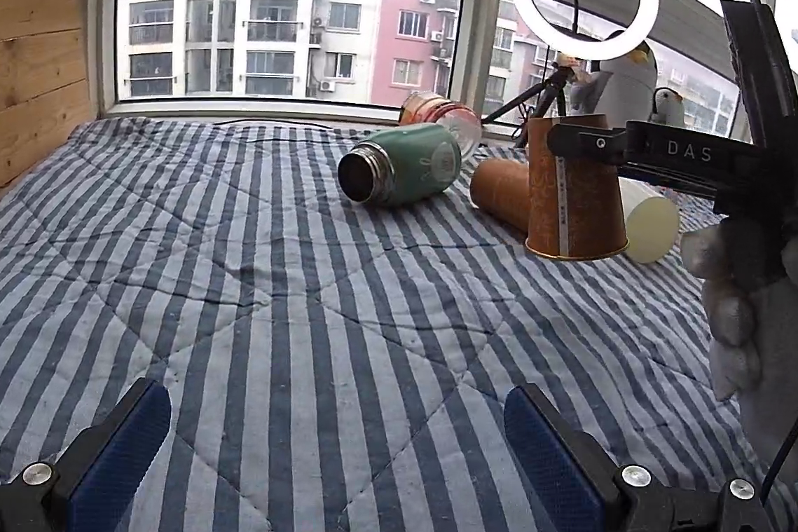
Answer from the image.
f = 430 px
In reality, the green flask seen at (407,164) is 0.07m wide.
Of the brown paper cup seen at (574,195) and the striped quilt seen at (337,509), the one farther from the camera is the brown paper cup.
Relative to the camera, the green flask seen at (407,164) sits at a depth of 0.38m.
